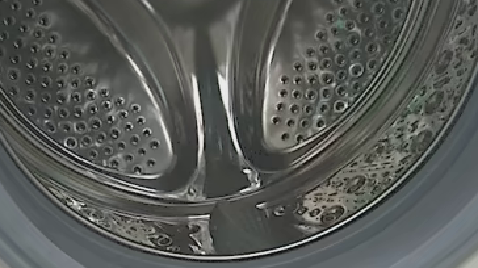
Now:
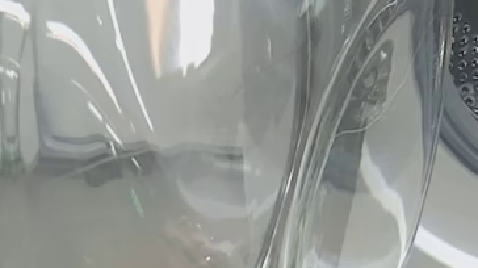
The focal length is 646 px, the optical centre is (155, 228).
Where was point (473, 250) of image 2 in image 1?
out of view
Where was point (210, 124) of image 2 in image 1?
out of view
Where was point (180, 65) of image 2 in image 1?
out of view
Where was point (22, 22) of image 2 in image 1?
out of view
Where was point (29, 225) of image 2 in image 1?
out of view
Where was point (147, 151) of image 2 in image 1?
out of view
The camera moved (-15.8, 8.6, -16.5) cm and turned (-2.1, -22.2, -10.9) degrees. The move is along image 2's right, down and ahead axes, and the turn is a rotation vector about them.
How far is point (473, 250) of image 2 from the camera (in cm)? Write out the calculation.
Same point in image 1: out of view, so can't triangulate
Depth by eye: about 53.3 cm
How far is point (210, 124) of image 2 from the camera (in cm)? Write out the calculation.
Same point in image 1: out of view, so can't triangulate
Depth by eye: about 20.5 cm
